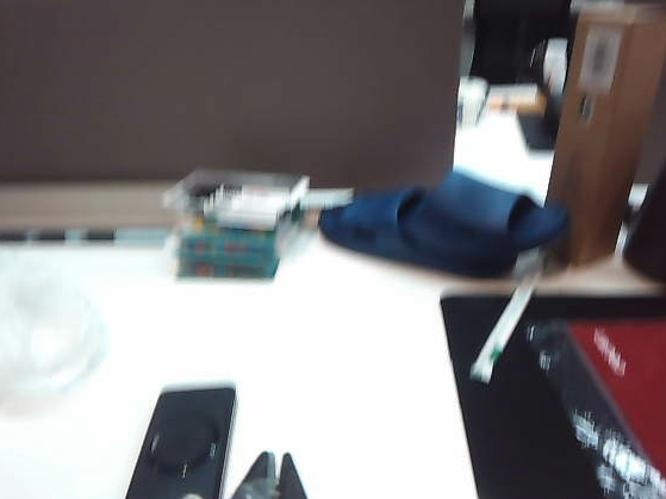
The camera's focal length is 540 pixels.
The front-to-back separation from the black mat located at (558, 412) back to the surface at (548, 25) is 2313 millimeters.
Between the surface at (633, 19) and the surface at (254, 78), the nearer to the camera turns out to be the surface at (633, 19).
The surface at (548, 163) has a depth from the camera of 970 millimeters.
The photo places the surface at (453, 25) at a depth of 713 millimeters.
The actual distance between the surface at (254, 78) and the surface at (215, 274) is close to 287 millimeters.
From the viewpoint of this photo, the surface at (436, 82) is 752 millimeters away.
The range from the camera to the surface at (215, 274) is 689 millimeters.
